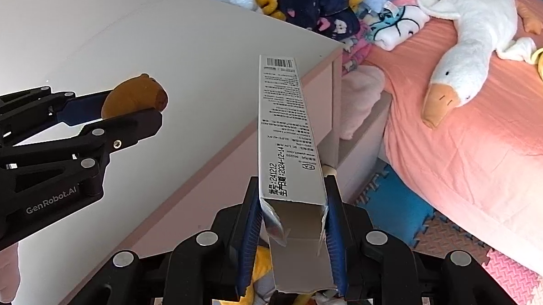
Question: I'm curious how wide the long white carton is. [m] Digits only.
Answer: 0.026

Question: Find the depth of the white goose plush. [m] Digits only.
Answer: 0.694

